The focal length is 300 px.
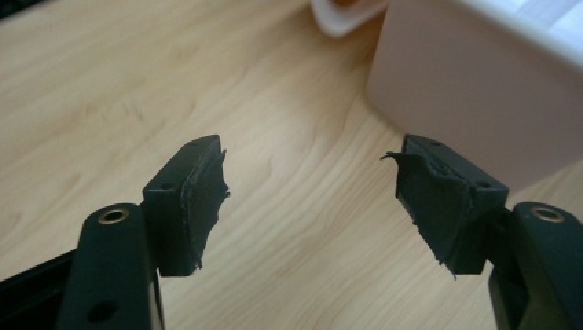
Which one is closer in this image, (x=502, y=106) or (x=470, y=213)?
(x=470, y=213)

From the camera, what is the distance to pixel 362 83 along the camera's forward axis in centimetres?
29.1

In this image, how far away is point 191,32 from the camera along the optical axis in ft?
1.076

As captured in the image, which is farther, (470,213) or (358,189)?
(358,189)

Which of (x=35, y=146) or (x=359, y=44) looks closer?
(x=35, y=146)

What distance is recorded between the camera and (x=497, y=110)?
176 mm

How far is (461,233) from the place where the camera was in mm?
77

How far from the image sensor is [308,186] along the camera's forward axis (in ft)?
0.796

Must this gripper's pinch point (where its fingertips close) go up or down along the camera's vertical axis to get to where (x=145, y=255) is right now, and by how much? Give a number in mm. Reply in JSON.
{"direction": "down", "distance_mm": 23}

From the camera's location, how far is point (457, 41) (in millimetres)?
168

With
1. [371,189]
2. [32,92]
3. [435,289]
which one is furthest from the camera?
[32,92]

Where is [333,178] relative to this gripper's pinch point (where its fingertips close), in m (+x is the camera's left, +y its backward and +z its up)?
(-0.030, -0.138, -0.015)

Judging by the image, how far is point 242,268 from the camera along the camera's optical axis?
0.704 ft

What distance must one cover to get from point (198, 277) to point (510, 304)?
0.634 ft

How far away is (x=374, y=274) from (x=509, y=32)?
0.165 meters

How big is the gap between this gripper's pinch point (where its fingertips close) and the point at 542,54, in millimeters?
127

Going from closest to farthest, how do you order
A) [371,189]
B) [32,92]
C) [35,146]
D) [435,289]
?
[435,289] < [371,189] < [35,146] < [32,92]

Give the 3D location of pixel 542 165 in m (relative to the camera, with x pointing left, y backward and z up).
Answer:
(-0.150, -0.177, 0.000)

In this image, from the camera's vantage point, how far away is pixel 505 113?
173mm

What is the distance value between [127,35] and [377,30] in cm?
27.6

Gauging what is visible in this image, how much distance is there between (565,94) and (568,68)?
1.4cm

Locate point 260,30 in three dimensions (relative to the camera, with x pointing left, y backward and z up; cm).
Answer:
(3.4, -32.8, 14.8)

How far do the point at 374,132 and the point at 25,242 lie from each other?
0.962 ft

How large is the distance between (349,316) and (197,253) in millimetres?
156

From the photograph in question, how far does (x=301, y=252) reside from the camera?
0.219m

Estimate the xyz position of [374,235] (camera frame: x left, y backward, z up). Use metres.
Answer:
(-0.062, -0.224, -0.053)

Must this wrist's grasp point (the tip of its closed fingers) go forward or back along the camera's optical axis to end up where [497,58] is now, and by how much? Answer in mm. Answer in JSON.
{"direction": "forward", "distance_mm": 49}
